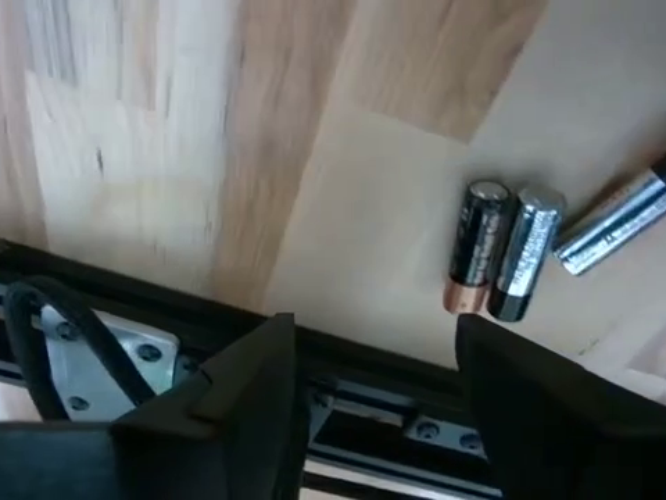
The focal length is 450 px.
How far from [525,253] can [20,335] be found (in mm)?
173

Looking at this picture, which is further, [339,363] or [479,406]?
[339,363]

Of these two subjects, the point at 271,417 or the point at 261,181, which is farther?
the point at 261,181

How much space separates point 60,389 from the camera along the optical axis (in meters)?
0.179

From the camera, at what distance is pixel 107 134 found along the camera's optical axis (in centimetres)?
14.0

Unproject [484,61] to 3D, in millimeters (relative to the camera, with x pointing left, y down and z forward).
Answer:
(-38, -47, 113)

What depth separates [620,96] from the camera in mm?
115

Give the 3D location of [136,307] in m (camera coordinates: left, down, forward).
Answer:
(0.075, 0.022, 0.172)

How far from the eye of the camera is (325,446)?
20.2 centimetres

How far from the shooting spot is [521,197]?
0.131m

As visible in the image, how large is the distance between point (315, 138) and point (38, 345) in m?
0.126

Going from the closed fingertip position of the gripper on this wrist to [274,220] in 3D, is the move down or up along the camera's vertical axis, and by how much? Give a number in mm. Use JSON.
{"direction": "up", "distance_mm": 30}

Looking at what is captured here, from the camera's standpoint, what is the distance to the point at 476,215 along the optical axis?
0.441 ft

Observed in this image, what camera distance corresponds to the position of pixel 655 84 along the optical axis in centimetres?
11.2

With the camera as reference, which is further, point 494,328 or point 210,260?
point 210,260

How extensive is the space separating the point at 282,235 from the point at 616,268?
0.116m

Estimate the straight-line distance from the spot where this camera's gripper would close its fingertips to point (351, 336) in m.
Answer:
0.085

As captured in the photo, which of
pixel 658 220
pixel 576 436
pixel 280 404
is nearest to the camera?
pixel 576 436

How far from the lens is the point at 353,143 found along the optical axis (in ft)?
0.436

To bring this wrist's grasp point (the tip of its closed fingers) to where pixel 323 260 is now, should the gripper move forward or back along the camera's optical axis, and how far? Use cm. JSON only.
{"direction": "forward", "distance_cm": 5.7}

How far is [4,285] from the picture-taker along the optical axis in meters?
0.163

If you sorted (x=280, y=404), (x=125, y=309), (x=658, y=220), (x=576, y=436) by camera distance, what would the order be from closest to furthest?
(x=576, y=436), (x=280, y=404), (x=658, y=220), (x=125, y=309)

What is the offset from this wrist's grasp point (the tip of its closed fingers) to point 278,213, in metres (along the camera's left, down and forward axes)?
(0.030, -0.033, 0.044)

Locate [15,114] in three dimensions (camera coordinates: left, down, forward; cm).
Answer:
(9.8, -4.2, 13.9)

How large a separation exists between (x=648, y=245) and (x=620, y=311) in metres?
0.033

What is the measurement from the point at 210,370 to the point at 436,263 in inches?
4.14
